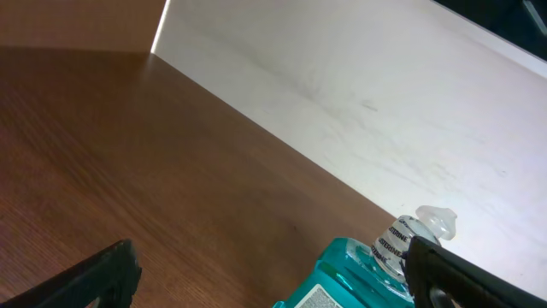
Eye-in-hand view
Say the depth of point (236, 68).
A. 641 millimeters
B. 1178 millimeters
A
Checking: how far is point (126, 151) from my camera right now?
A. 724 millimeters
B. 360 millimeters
B
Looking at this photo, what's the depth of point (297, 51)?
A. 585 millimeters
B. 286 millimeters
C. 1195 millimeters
A
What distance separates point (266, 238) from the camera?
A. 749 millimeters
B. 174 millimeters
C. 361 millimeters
C
